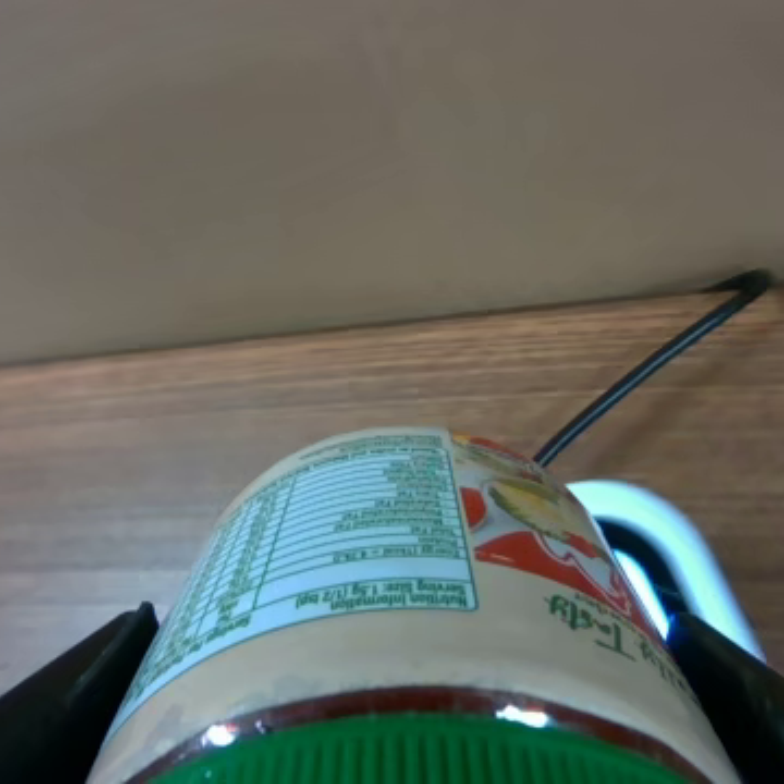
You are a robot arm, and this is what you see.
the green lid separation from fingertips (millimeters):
40
